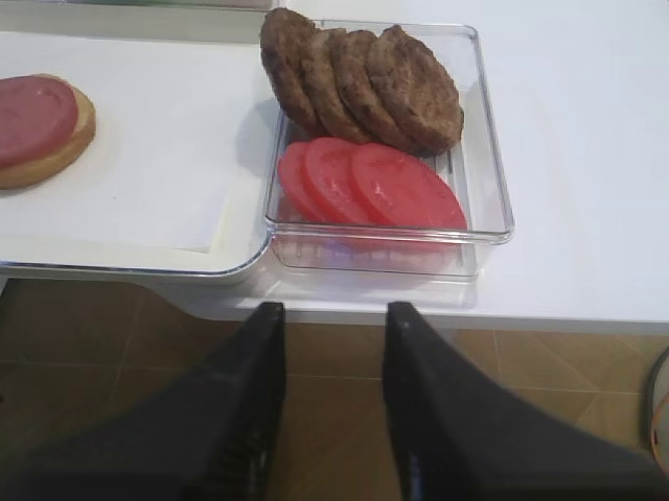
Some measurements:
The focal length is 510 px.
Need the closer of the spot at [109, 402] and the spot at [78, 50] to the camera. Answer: the spot at [78, 50]
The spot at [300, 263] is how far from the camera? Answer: 12.1 in
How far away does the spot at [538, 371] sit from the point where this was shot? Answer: 43.1 in
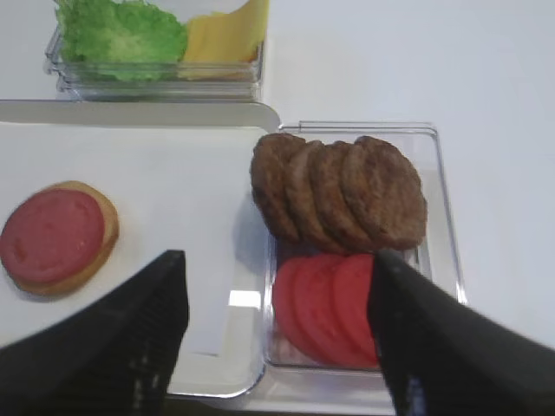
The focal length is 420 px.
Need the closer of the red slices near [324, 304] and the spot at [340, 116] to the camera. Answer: the red slices near [324, 304]
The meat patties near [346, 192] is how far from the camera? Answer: 12.3 in
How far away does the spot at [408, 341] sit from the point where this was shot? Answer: 3.6 in
